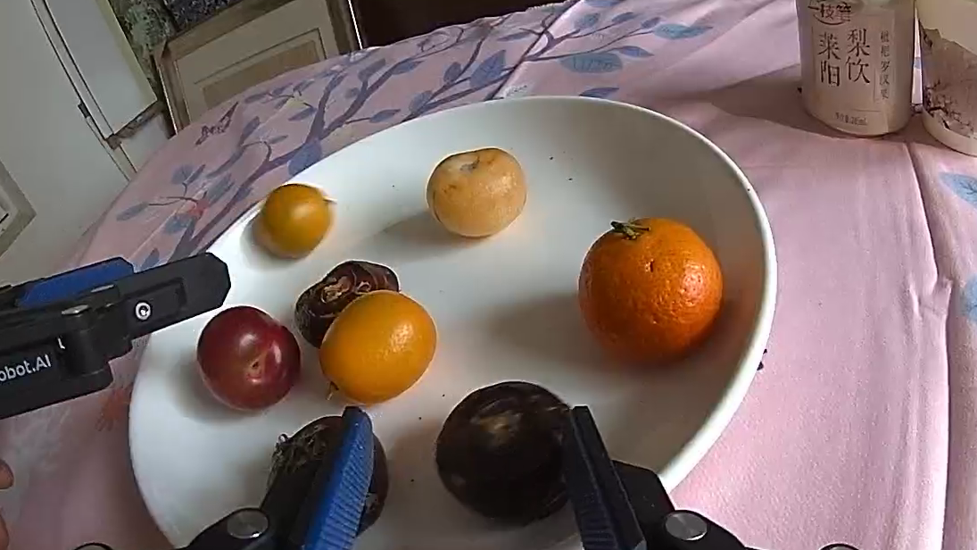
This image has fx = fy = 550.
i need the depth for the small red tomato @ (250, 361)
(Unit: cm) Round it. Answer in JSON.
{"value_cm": 19}

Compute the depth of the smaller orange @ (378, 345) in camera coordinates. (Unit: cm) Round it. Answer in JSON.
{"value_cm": 18}

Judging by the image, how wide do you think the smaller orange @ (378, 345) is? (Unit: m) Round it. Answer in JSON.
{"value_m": 0.04}

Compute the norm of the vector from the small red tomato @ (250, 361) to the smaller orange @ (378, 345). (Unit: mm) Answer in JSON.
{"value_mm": 55}

